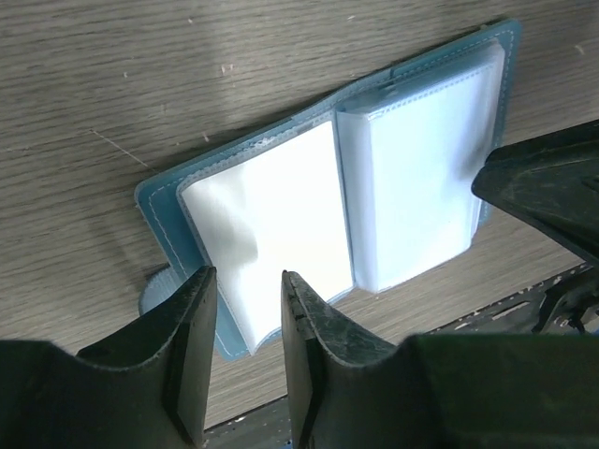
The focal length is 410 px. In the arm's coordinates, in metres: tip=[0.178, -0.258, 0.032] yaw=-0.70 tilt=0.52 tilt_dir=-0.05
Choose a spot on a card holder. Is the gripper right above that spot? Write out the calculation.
Card holder: at (229, 219)
Spot straight below the gripper: (237, 262)
Offset right in the image ~ -0.003 m
Offset up in the image ~ 0.020 m
Image right, in the arm's axes = (cos(yaw), sin(yaw)) = (cos(-0.70), sin(-0.70)) = (0.765, -0.644)
Image up, in the arm's axes = (-sin(yaw), cos(yaw)) = (0.644, 0.765)
Move = offset right * image right + offset up * image up = -0.003 * (0.765, -0.644) + 0.020 * (0.644, 0.765) = (0.011, 0.017) m
New position = tip + move = (0.178, -0.258) + (0.011, 0.017) = (0.189, -0.241) m
Length of the move = sqrt(0.011**2 + 0.017**2) = 0.02025 m
Lined up (within 0.02 m)? 0.02025 >= 0.02, so no
